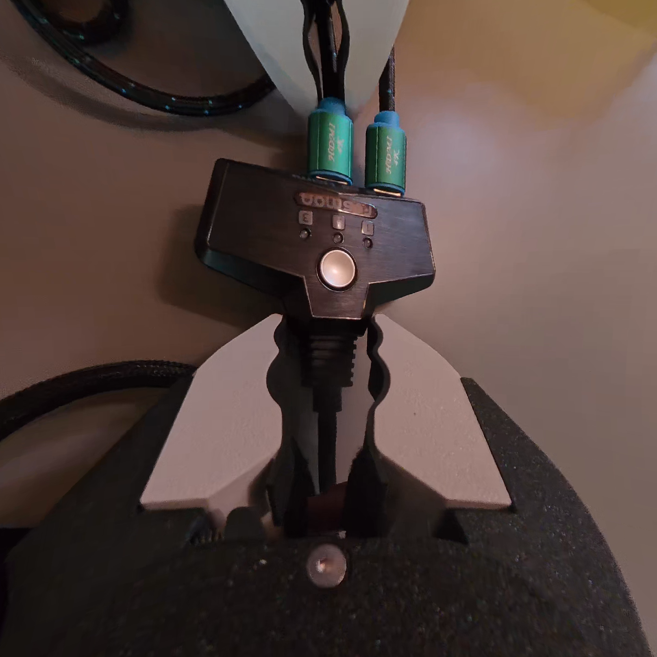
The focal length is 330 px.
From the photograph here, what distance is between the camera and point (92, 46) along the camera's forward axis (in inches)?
5.35

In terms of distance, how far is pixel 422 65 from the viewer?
0.592 feet

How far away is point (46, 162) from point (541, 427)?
10.48 inches

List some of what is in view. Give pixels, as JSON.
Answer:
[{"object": "thick black cable", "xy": [48, 388]}]

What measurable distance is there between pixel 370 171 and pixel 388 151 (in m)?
0.011

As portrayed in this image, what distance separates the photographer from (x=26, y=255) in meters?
0.124

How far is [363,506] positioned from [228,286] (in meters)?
0.102

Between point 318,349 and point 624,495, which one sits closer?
point 318,349

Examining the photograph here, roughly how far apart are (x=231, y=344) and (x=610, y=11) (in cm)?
33.5

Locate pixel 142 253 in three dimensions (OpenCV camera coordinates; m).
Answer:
(-0.075, -0.030, 0.135)

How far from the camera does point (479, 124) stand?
189 mm

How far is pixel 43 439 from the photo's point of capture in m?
0.120

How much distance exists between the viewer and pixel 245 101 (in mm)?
146

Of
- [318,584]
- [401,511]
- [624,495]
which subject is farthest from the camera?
[624,495]

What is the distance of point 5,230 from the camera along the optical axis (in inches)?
4.83

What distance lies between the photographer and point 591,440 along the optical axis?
0.642 feet

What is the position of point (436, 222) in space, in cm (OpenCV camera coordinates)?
(5.8, -5.6, 17.6)

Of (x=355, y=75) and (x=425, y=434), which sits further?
(x=355, y=75)
